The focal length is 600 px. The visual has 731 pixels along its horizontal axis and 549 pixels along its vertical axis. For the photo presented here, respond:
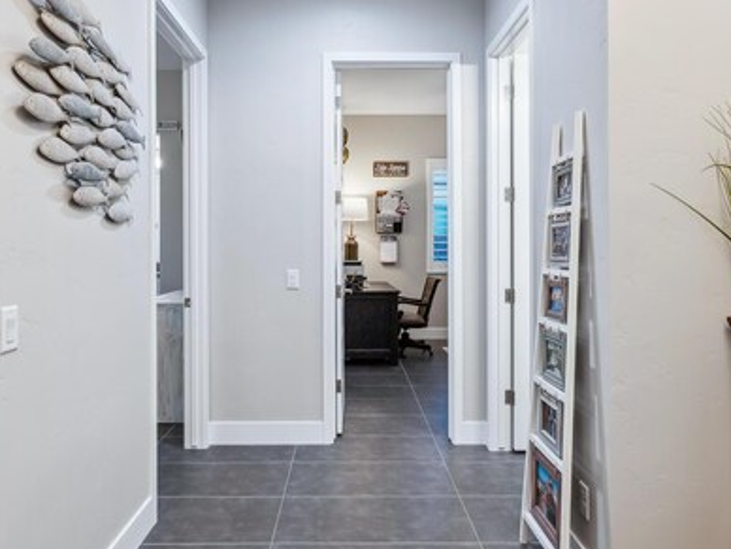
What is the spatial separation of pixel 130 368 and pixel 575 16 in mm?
2179

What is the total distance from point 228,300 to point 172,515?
1298 mm

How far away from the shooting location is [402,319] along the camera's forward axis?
655 centimetres

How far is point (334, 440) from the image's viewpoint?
3.81 m

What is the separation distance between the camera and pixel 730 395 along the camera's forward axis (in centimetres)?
201

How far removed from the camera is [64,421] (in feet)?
6.06

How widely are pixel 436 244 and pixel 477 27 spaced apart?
408 centimetres

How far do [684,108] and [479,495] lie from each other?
79.2 inches

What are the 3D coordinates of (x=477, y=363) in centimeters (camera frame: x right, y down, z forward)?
(69, 54, 378)

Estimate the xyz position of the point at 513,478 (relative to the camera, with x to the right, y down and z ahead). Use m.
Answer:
(0.77, 1.06, 3.26)

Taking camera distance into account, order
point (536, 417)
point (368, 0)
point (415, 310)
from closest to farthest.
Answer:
point (536, 417)
point (368, 0)
point (415, 310)

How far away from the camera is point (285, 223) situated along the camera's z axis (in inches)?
146

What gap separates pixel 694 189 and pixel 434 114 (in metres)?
5.83

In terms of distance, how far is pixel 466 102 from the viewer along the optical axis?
12.1 feet

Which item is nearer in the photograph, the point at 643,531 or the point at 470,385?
the point at 643,531

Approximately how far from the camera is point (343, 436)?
3.90 m

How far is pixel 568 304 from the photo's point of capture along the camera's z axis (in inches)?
87.0

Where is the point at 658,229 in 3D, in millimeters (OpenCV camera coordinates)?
(956, -151, 1987)

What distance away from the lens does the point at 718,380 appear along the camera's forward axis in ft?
6.61

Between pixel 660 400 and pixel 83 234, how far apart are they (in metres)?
1.95

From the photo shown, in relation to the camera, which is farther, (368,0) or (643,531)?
(368,0)

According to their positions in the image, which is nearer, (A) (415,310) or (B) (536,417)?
(B) (536,417)

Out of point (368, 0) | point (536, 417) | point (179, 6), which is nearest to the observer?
point (536, 417)
